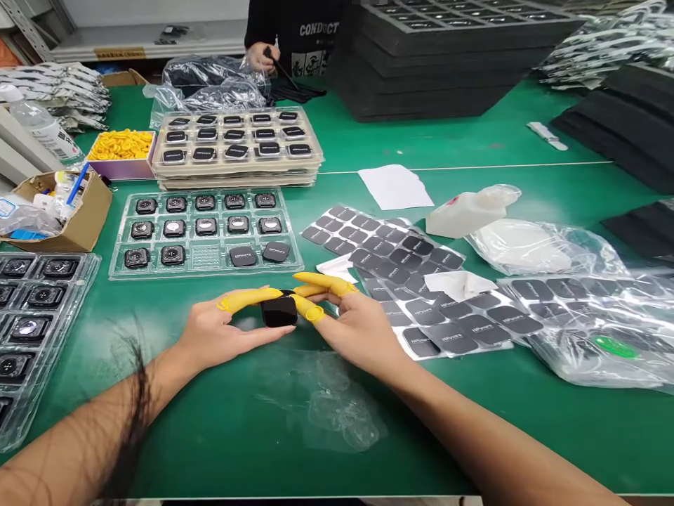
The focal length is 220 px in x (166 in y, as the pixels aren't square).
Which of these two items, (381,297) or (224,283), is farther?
(381,297)

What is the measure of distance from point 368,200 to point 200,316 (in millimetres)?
419

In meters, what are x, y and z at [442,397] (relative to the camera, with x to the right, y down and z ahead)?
(0.084, 0.168, 0.252)

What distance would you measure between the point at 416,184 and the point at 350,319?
41.1cm

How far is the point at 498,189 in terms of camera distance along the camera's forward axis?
41.9cm

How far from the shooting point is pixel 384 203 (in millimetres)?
503

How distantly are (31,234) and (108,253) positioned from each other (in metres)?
0.112

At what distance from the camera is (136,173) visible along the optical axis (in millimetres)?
354

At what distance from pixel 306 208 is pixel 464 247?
0.875 ft

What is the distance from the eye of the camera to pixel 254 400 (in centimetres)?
24.2

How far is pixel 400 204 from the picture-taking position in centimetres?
50.9

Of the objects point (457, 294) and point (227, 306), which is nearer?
point (227, 306)

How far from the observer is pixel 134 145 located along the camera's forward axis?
1.025ft

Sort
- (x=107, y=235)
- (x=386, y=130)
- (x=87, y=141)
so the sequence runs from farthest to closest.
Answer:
1. (x=386, y=130)
2. (x=87, y=141)
3. (x=107, y=235)

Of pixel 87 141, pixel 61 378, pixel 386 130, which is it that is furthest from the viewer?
pixel 386 130

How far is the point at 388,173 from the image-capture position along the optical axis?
0.542 meters

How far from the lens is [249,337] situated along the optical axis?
0.715 feet

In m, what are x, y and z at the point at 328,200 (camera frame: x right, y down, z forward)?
(-0.019, -0.133, 0.471)

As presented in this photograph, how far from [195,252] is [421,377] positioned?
32.5 centimetres

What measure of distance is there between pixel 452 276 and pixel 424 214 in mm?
159

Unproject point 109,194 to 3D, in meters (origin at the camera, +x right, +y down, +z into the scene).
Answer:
(-0.407, -0.152, 0.296)

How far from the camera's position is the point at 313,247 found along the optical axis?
1.290 ft

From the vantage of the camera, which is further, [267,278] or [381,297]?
[381,297]
